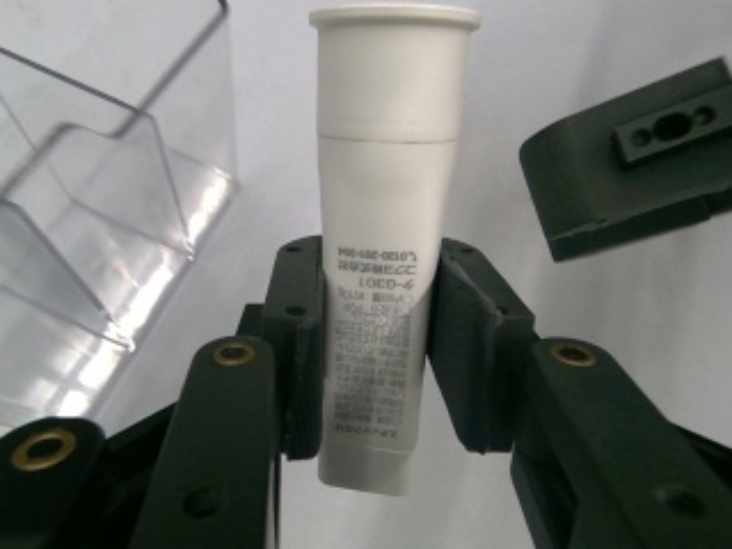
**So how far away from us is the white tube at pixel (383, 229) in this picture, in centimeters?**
9 cm

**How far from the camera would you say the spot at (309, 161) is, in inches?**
9 in

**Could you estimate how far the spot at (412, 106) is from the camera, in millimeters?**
82 mm

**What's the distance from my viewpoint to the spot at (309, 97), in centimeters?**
24 cm

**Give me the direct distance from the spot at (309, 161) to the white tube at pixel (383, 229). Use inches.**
6 in

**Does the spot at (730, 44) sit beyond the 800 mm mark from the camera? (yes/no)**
no

